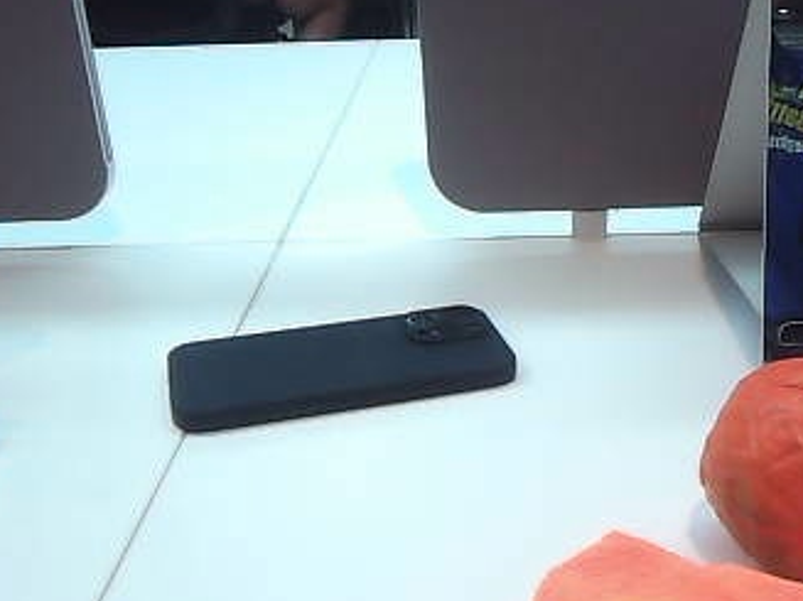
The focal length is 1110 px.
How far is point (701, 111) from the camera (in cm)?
67.7
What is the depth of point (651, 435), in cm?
48.4
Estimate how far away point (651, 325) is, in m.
0.591
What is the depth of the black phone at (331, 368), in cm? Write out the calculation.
True size ≈ 16.2 cm
Edges: (170, 391), (507, 343)
Apparent size = √((507 - 170)² + (391 - 343)²) = 340 px
Depth = focal length × true size / apparent size = 1110 × 16.2 / 340 = 52.9 cm
